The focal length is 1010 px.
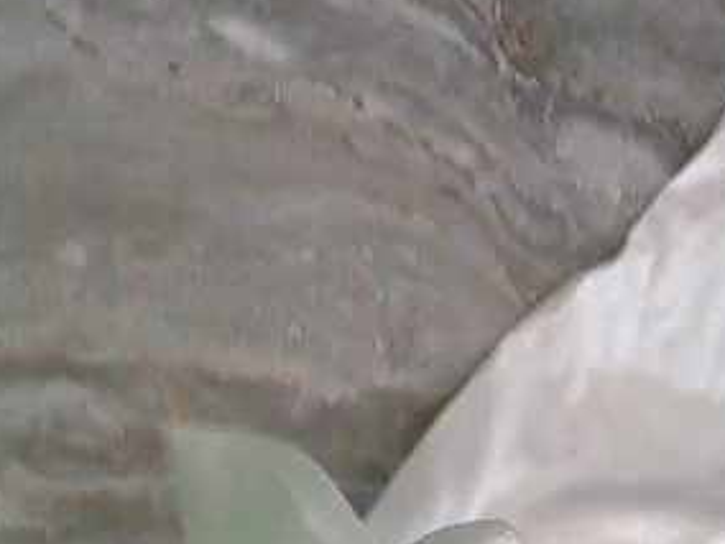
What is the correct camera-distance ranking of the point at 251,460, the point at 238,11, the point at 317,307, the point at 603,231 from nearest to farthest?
the point at 251,460, the point at 317,307, the point at 238,11, the point at 603,231

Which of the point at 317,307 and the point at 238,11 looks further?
the point at 238,11

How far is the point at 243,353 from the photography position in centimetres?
35.6

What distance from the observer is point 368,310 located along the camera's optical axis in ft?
1.238

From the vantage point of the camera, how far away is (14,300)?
13.17 inches

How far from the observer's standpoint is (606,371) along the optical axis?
15.86 inches

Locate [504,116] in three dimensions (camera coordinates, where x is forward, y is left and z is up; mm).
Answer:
(428, -59, 64)

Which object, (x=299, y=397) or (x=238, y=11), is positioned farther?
(x=238, y=11)

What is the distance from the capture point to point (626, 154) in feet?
1.456

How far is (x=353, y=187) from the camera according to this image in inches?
15.43

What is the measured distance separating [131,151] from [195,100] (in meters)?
0.033

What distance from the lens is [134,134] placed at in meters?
0.368

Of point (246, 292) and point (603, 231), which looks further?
point (603, 231)

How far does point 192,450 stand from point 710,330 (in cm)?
22.6

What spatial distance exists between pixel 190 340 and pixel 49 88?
10.5cm

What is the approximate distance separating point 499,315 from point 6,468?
0.192 m

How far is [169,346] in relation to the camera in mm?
347

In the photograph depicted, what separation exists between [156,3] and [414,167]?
118mm

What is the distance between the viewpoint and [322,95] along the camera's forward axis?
401 millimetres

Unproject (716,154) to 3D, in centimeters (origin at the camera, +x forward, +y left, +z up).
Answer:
(45.7, -15.7, 5.2)

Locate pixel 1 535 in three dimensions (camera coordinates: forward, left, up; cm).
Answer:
(30.9, 11.5, -8.4)

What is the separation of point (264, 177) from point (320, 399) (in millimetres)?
87

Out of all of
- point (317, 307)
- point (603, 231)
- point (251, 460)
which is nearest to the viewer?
point (251, 460)
